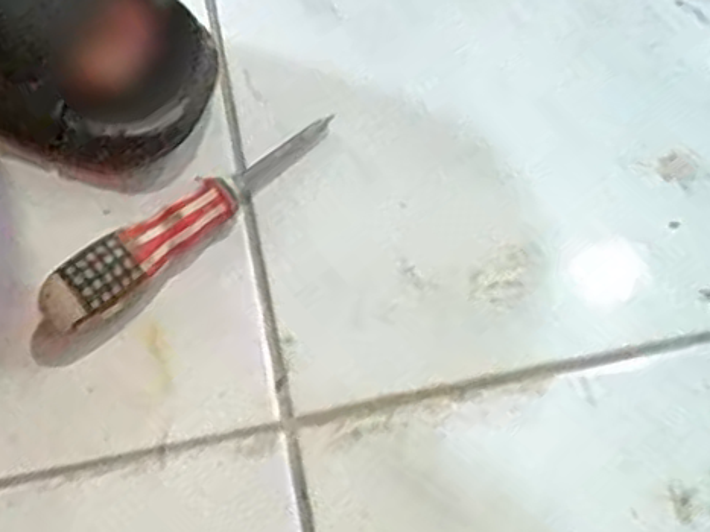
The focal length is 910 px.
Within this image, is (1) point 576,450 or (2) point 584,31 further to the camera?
(2) point 584,31

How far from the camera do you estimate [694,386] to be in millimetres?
414

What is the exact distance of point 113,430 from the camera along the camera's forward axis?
0.415m

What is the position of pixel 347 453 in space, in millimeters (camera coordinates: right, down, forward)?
(-3, 84, 407)

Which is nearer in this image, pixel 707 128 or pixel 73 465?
pixel 73 465

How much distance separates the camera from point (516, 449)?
1.325 ft

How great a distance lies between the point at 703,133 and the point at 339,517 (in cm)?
28.1

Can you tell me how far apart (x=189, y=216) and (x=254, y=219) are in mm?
40

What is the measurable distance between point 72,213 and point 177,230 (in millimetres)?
72

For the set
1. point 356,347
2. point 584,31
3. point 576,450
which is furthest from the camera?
point 584,31

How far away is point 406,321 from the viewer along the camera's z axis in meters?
0.439

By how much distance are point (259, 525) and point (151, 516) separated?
48 mm

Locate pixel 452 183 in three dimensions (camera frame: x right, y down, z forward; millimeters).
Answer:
(50, -42, 462)

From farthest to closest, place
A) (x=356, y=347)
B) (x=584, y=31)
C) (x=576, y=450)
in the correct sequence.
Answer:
(x=584, y=31)
(x=356, y=347)
(x=576, y=450)

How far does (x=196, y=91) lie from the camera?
1.525ft

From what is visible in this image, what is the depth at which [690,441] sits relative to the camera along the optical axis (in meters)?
0.403

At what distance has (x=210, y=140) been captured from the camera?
1.618ft

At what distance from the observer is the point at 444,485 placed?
1.305ft

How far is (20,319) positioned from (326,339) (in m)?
0.149

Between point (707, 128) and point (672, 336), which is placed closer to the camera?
point (672, 336)

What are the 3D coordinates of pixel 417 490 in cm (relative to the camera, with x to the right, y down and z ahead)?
(2.7, 9.8, 39.8)

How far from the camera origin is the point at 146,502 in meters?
0.399

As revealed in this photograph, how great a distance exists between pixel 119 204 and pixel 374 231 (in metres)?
0.133
